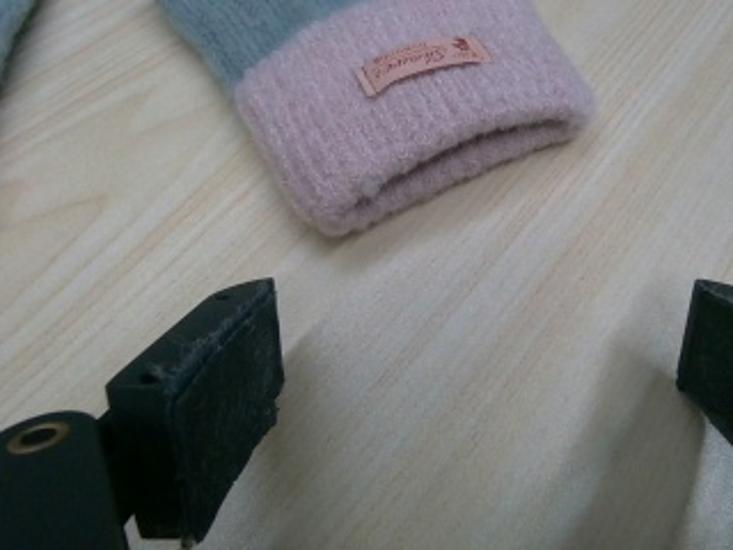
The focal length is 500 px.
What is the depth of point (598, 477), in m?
0.10
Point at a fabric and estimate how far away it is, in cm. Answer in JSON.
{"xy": [365, 154], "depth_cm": 10.9}
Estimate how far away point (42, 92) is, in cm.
14.2
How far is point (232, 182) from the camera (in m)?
0.13
